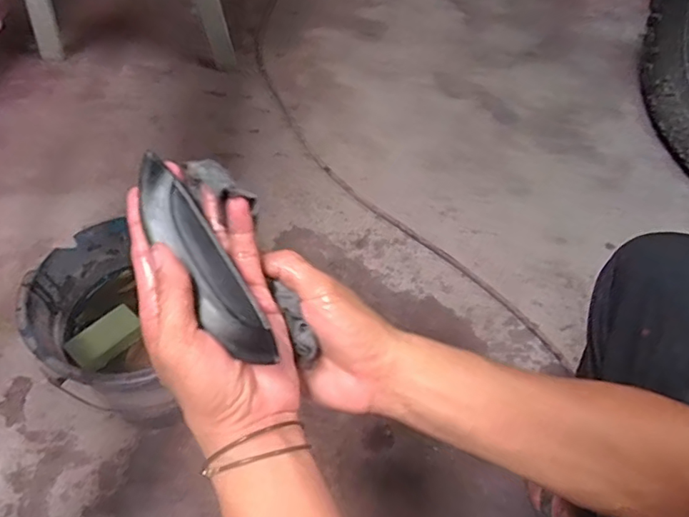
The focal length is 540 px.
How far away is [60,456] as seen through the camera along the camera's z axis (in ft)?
2.581

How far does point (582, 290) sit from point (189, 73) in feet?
3.519

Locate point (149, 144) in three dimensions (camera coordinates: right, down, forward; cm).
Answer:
(-44.5, -26.0, 123.4)

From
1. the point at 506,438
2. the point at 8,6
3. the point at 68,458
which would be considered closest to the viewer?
the point at 506,438

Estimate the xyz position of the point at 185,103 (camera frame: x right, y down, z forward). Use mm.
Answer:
(-385, -378, 1315)

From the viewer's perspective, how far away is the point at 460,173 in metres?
1.255

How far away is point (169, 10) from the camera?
1.563 meters

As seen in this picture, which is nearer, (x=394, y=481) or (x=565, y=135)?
(x=394, y=481)

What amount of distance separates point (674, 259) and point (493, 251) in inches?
23.35

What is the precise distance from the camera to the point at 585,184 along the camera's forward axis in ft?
4.126

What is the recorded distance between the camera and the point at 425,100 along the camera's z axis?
139.2 cm

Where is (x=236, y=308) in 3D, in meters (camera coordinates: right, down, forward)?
(-0.068, 0.032, 0.343)

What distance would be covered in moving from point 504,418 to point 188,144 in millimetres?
1059

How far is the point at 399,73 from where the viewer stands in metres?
1.422

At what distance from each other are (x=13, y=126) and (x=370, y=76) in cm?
85.5

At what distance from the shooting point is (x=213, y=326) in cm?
34.1

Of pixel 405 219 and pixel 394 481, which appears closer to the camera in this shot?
pixel 394 481

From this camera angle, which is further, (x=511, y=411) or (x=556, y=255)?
(x=556, y=255)

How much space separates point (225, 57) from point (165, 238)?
1.182m

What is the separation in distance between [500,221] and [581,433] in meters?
0.826

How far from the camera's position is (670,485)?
34.7 centimetres

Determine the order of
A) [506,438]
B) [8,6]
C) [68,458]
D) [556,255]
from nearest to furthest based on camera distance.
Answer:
[506,438] < [68,458] < [556,255] < [8,6]

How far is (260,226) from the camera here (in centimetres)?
106.4
